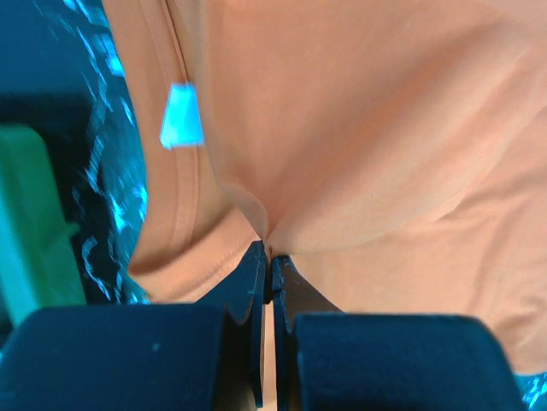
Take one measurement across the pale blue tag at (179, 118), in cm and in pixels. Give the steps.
True size ~ 3.0 cm
Opposite edges: (176, 84), (182, 146)
Size in the image = sqrt((182 - 176)**2 + (146 - 84)**2) = 62 px
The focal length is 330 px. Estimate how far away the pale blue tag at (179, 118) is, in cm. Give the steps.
Depth = focal length * true size / size in the image = 330 * 3.0 / 62 = 16.0 cm
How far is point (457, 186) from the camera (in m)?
0.198
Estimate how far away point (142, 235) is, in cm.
18.8
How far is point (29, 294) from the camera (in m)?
0.128
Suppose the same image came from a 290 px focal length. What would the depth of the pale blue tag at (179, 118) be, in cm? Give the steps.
Depth = focal length * true size / size in the image = 290 * 3.0 / 62 = 14.0 cm
